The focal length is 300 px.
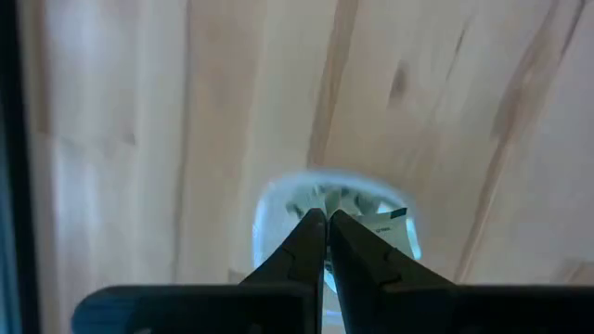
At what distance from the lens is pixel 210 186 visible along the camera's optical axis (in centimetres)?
22.7

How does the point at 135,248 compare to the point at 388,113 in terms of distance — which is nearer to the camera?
the point at 388,113

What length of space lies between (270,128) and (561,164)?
7.23 inches

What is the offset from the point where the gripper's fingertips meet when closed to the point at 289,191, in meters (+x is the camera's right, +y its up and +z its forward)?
(-0.018, 0.003, 0.106)

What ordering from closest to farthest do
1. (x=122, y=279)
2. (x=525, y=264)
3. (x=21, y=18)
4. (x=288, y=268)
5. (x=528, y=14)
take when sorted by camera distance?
(x=288, y=268), (x=528, y=14), (x=525, y=264), (x=21, y=18), (x=122, y=279)

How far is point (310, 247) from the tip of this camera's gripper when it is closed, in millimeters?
35

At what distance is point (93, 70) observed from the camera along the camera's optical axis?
0.727 feet

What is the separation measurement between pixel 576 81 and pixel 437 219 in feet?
0.364

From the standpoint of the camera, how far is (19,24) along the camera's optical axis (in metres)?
0.220

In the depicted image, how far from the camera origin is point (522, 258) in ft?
0.652

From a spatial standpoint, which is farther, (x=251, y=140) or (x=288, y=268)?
(x=251, y=140)

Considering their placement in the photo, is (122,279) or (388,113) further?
(122,279)

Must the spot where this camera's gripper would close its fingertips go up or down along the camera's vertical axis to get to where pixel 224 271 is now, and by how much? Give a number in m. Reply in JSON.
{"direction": "down", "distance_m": 0.063}

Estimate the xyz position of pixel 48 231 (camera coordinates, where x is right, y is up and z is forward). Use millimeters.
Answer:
(-226, -55, 267)

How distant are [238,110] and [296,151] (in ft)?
0.163

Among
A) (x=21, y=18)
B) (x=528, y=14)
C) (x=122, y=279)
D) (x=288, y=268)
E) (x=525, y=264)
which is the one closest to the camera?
(x=288, y=268)

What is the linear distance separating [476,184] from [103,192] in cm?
28.1

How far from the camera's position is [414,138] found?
7.59 inches

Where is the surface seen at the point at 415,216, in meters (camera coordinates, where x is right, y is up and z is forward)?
(0.079, -0.032, 0.205)

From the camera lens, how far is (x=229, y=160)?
21.9 cm

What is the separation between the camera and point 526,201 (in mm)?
190

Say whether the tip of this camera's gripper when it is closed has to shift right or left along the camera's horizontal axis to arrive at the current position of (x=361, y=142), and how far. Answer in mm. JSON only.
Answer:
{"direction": "right", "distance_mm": 31}

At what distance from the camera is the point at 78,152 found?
241 mm

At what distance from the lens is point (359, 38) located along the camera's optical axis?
184 mm

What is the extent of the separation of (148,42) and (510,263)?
0.955 feet

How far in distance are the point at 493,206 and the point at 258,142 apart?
0.162m

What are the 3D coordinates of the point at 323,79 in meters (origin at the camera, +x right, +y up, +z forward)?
(0.015, 0.058, 0.194)
